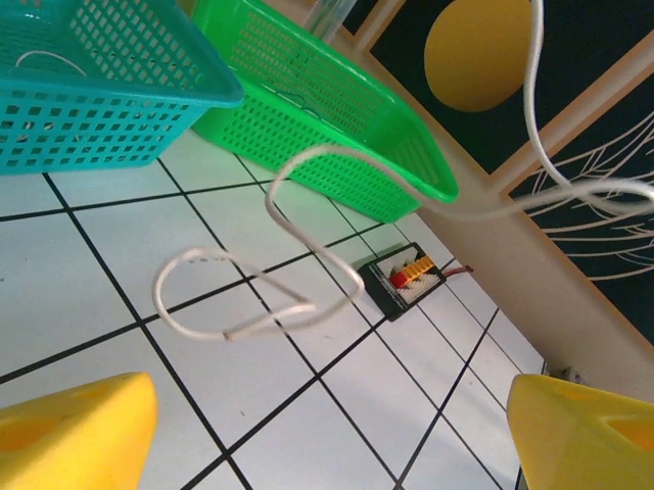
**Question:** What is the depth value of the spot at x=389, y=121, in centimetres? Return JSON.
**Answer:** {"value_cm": 66.4}

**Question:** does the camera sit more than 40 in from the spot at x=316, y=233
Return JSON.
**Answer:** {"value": false}

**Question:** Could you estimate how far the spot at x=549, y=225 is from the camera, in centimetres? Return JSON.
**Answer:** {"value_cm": 62.1}

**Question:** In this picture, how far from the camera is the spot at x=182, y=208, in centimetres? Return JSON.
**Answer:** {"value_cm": 35.2}

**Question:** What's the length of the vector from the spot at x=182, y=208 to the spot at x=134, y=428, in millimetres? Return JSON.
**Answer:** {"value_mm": 290}

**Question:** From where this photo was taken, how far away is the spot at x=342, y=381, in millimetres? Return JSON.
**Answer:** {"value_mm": 338}

